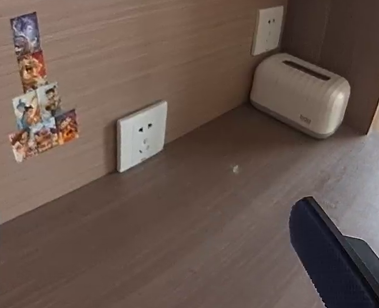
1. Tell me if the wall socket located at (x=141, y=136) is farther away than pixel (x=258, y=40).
nope
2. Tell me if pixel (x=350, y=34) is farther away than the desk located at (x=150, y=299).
yep
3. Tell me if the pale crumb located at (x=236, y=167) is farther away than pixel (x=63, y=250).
yep
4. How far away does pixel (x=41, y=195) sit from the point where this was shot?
42.5 centimetres
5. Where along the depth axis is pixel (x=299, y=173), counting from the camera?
53.9 centimetres
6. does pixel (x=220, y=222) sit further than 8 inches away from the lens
yep
